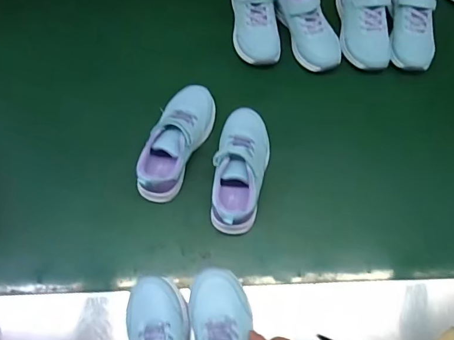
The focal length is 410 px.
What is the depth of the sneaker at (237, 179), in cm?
63.8
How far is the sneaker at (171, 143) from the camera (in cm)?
65.5
